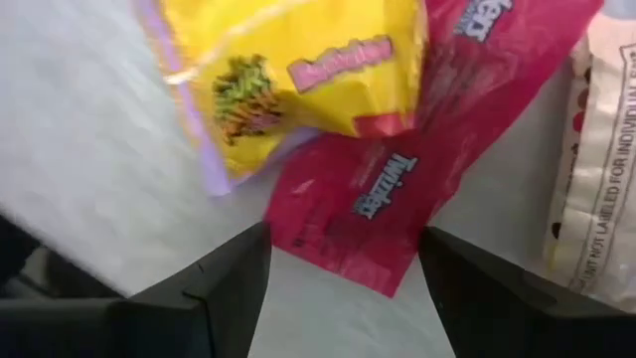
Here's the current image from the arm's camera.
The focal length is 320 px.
Q1. Should the gripper be moved down or up in the picture so that it moves away from the red packet at x=388, y=200?
A. down
B. up
A1. A. down

Q2. If the goal is clearance from the red packet at x=388, y=200, is the correct sideways move for the gripper right or left?
A. right
B. left
A2. B. left

Q3. Would the white packet at x=606, y=149 have to move left to line up with the gripper?
A. Yes
B. No
A3. A. Yes

